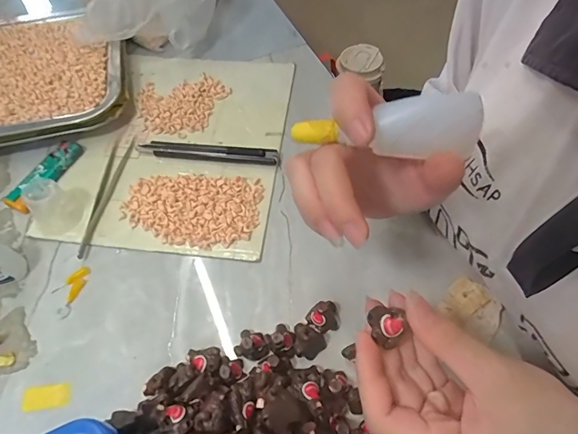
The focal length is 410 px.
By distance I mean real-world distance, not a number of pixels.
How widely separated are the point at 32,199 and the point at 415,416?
1.140ft

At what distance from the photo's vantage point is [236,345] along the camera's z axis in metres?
0.29

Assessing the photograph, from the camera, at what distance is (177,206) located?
1.146ft

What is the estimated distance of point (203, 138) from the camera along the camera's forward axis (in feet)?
1.31

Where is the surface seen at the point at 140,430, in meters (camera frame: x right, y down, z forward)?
(-0.091, 0.131, 0.249)

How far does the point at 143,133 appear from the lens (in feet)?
1.33

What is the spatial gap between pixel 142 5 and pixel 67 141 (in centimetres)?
15.2

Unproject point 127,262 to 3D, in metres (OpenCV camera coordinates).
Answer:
(-0.133, 0.037, 0.333)

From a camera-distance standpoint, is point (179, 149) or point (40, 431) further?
point (179, 149)

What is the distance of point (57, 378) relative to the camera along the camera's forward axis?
0.28 metres

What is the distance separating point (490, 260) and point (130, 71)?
40.9 centimetres

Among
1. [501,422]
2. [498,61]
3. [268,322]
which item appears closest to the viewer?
[501,422]

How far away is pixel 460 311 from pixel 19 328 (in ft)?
1.07

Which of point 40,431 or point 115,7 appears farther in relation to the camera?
point 115,7

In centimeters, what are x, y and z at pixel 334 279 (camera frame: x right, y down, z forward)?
(3.6, 4.9, 31.9)

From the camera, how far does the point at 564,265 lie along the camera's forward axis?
20.7 cm

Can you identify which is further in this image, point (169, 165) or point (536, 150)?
point (169, 165)

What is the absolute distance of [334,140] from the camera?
0.21 metres

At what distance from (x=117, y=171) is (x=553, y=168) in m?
0.34

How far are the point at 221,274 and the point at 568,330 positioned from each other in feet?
0.76

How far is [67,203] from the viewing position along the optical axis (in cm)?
35.8

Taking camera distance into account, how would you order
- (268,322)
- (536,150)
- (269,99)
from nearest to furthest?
(536,150), (268,322), (269,99)

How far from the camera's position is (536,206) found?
216 millimetres
